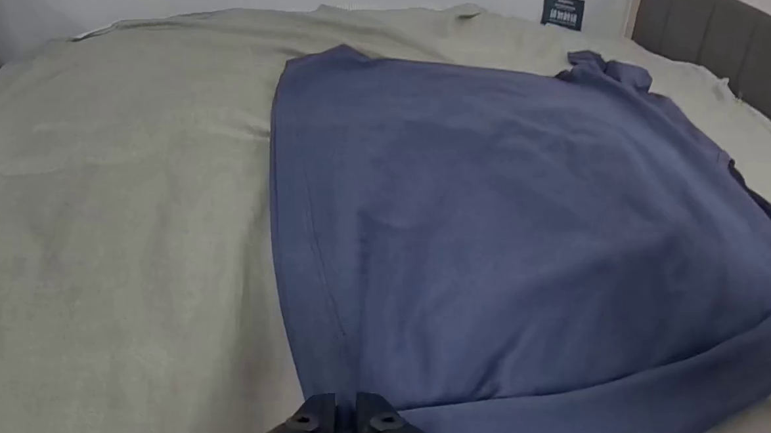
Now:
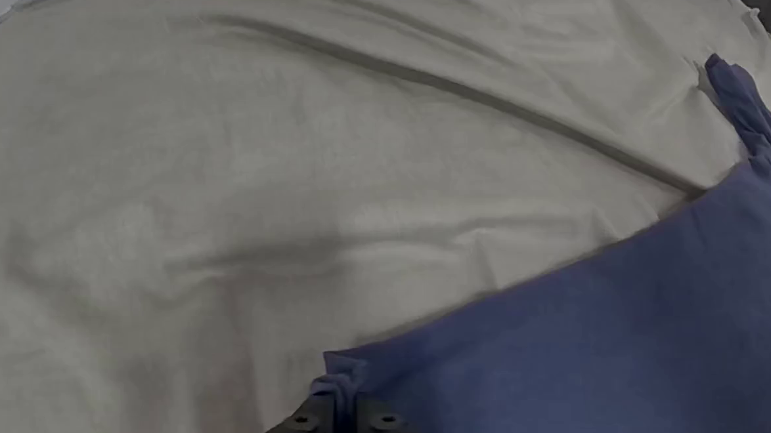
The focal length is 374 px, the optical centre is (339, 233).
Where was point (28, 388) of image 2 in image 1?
[145, 168]
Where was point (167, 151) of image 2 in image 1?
[251, 96]
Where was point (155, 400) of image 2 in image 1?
[228, 168]
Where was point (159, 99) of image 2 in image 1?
[247, 78]
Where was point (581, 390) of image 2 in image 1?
[454, 189]
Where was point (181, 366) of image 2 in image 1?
[246, 157]
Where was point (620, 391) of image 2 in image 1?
[482, 197]
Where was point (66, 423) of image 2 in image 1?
[167, 178]
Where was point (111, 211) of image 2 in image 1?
[216, 112]
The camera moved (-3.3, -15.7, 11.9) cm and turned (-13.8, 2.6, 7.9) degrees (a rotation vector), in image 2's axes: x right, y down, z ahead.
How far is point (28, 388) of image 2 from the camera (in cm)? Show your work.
Same point in image 1: (145, 168)
Lens distortion: too large to triangulate
Depth ≈ 11.9 cm
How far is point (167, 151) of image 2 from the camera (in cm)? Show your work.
Same point in image 1: (251, 96)
Lens distortion: too large to triangulate
Depth ≈ 18.6 cm
